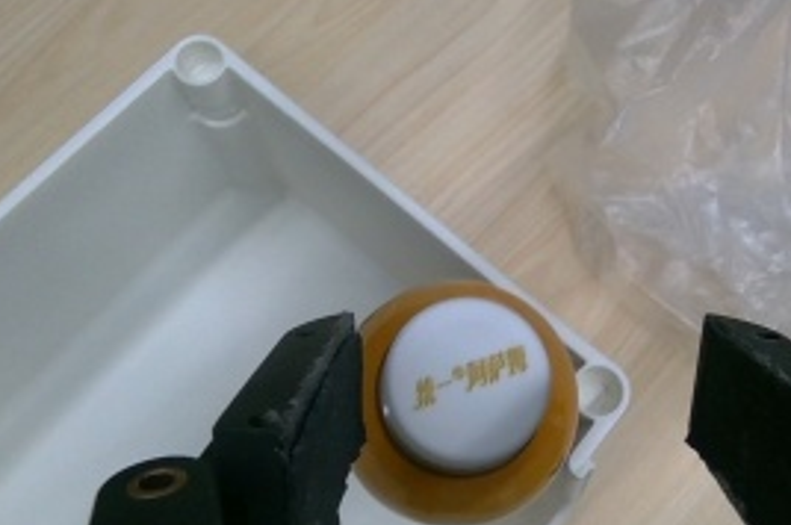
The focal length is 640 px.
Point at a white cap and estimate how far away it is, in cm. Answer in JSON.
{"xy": [464, 373], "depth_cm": 11.1}
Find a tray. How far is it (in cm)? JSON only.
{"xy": [51, 361], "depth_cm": 26.5}
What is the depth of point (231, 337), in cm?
27.6
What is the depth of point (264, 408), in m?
0.072
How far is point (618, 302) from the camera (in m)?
0.292
